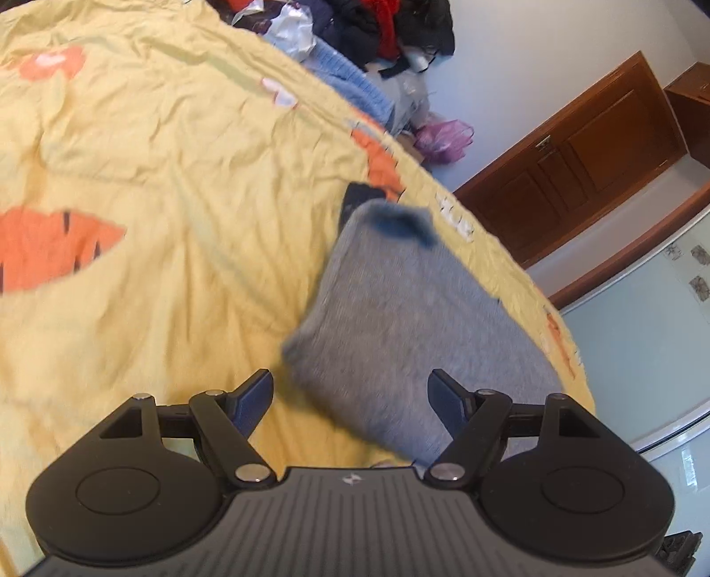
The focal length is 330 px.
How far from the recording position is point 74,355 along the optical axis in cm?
9.8

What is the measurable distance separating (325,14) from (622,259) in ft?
5.390

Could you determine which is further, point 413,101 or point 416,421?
point 413,101

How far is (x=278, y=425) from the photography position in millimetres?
153

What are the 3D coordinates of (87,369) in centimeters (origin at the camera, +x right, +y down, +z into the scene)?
(-10.6, 3.0, 10.0)

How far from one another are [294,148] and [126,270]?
207mm

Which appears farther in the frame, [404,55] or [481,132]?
[481,132]

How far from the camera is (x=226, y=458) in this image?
6.4cm

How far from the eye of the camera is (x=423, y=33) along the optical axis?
4.170 ft

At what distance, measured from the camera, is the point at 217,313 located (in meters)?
0.159

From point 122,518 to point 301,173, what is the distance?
279mm

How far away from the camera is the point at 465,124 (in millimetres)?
1670

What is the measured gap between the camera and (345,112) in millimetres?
446

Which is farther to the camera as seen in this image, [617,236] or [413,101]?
[617,236]

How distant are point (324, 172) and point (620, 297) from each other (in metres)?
1.408

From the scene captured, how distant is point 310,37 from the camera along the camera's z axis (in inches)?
20.28

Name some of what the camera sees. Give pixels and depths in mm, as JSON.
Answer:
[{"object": "yellow bedspread", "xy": [155, 187], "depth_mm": 164}]

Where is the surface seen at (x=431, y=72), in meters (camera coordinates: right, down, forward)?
(0.518, -1.421, 1.724)
